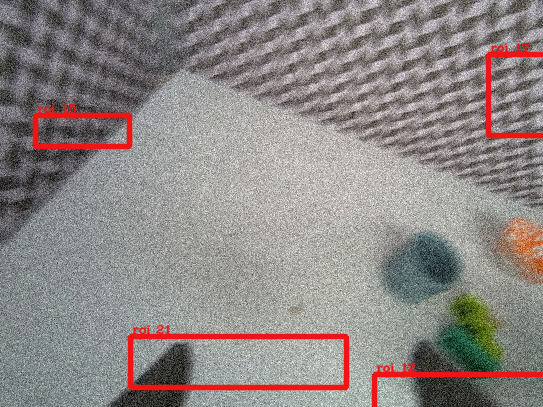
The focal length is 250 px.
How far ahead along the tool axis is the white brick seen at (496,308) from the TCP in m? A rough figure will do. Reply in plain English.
The white brick seen at (496,308) lies ahead of the gripper tips, along the gripper axis, by 0.20 m.
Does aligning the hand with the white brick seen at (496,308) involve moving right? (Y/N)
Y.
